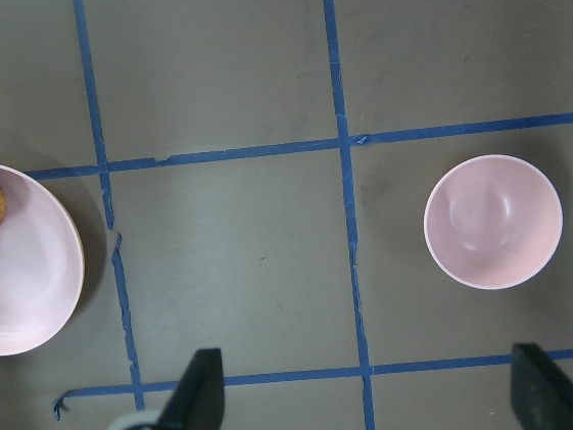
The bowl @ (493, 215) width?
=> About 119 mm, judging by the image.
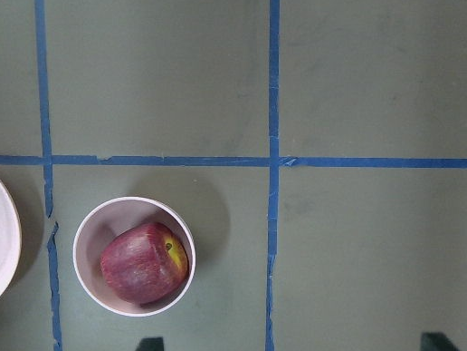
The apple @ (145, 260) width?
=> About 78 mm, judging by the image.
